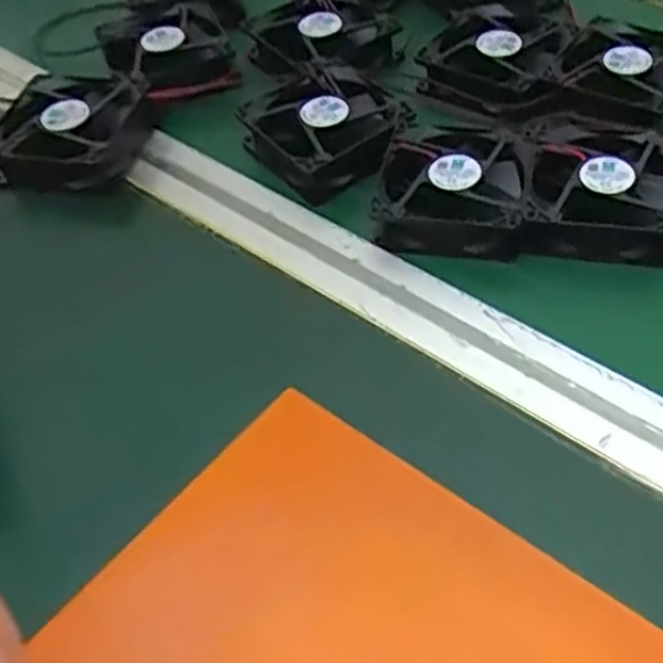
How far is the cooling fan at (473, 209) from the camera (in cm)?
42.6
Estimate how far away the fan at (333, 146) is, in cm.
46.2
